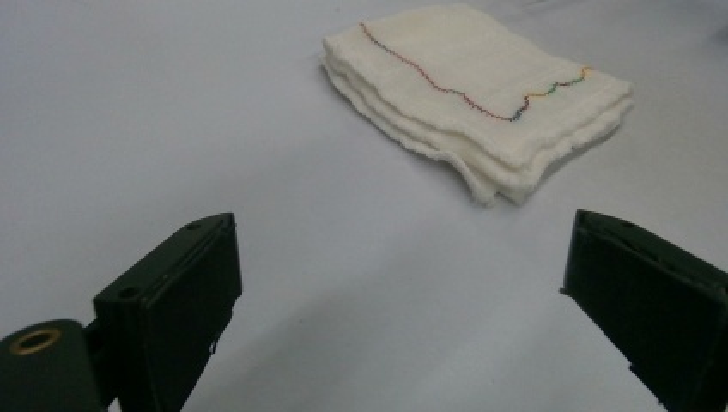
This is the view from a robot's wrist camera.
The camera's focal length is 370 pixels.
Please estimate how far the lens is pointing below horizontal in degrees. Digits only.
52

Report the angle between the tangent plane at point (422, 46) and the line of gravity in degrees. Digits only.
86

